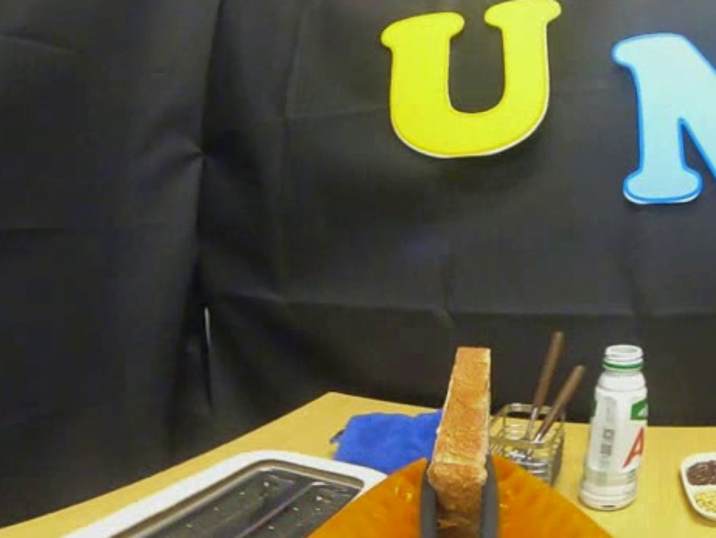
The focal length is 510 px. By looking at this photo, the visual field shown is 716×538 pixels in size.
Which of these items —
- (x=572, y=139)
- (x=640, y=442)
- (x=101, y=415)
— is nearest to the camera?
(x=640, y=442)

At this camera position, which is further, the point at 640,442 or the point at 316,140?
the point at 316,140

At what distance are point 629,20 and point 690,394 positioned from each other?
666 mm

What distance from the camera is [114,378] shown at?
952mm

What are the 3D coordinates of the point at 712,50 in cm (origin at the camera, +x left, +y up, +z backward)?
(-49.8, 37.6, -54.4)

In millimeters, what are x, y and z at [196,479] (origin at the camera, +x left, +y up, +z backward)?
(108, -149, -285)

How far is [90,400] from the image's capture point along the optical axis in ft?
2.956

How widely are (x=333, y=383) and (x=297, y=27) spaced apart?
83.1 centimetres

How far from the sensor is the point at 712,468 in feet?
1.452

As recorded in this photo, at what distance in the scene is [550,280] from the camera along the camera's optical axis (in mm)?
716

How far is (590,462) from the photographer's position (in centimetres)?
44.5

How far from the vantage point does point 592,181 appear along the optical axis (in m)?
0.671

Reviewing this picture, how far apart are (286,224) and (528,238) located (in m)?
0.469

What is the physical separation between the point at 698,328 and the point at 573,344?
0.190 meters

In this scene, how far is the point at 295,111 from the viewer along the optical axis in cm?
95.6

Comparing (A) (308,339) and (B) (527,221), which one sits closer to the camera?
(B) (527,221)

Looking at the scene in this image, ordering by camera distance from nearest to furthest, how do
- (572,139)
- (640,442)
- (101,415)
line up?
(640,442)
(572,139)
(101,415)

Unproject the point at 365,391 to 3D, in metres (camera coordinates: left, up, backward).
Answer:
(-0.008, -0.256, -0.913)

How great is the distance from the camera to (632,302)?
648 millimetres

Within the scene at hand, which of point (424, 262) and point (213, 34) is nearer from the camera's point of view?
point (424, 262)

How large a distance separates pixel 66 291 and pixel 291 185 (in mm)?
505

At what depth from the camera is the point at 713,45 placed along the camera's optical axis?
0.542m

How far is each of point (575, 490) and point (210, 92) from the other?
1134 millimetres
